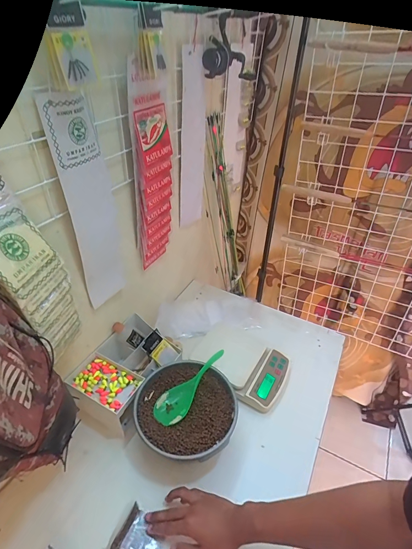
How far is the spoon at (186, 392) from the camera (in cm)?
65.1
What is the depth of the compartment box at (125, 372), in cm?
73.7
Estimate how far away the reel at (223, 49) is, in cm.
69.5
